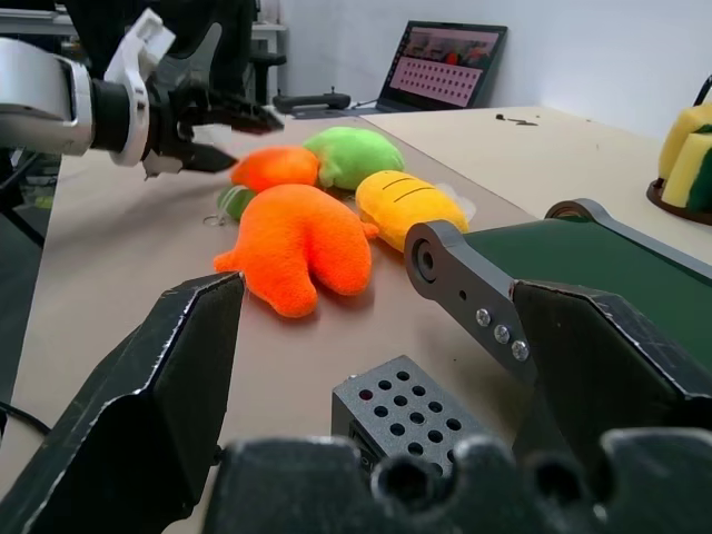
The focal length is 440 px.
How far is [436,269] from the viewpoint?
22.2 cm

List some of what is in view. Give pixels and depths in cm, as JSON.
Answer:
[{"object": "toy", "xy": [275, 167], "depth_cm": 37.2}]

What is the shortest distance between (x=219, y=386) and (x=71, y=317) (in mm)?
222

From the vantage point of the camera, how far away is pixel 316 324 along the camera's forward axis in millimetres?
263

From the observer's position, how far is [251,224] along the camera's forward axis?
0.926ft

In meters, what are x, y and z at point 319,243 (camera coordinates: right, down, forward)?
(-0.019, -0.014, 0.279)

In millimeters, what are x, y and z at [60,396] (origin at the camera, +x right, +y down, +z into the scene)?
(-139, 63, 208)

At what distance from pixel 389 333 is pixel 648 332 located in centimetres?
19.8

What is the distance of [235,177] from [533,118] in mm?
651

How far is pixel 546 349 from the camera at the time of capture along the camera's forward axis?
8.9 centimetres

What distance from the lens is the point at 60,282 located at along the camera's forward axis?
0.282m

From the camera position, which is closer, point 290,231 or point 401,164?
point 290,231

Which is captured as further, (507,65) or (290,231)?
(507,65)

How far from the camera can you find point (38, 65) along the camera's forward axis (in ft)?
0.905

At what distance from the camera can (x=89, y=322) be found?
0.252m

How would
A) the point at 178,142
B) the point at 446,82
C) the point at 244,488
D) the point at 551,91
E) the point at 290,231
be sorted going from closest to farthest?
the point at 244,488 < the point at 290,231 < the point at 178,142 < the point at 551,91 < the point at 446,82

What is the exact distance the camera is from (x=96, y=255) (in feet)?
1.023

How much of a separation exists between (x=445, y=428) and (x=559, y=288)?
0.335 feet
